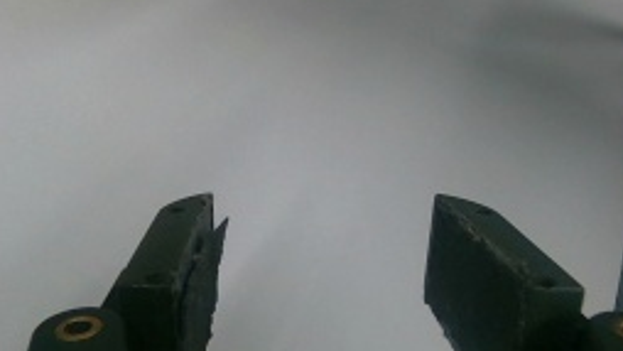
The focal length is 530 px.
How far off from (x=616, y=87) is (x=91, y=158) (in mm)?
286

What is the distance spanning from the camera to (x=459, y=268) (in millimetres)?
93

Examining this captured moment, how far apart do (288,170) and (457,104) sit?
0.103 metres

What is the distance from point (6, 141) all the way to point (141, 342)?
16.8 centimetres

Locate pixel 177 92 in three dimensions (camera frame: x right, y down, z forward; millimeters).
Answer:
(-61, -38, 239)

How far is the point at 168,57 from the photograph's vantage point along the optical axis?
0.250 meters

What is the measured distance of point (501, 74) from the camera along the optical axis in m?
0.299

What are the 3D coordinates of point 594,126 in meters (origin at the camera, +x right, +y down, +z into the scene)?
(0.148, -0.025, 0.290)

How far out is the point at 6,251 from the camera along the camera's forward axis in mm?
178

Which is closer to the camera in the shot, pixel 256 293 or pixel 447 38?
pixel 256 293

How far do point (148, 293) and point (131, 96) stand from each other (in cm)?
17.7

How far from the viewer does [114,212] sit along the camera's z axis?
19.6 centimetres

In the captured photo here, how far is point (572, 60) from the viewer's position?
0.322 metres

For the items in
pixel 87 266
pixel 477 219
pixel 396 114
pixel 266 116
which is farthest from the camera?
pixel 396 114

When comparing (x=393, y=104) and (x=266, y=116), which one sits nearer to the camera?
(x=266, y=116)

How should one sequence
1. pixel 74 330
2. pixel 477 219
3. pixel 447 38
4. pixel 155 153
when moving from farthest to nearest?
pixel 447 38
pixel 155 153
pixel 477 219
pixel 74 330

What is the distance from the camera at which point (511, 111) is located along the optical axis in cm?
28.2

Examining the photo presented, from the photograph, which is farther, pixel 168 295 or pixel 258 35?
pixel 258 35

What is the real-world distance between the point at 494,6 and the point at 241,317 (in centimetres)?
25.6

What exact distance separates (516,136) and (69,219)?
0.691ft

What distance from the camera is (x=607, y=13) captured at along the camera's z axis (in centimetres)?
36.1

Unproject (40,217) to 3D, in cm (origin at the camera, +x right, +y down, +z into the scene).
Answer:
(-10.0, 1.5, 18.9)

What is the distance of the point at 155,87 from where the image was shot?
23.8 cm
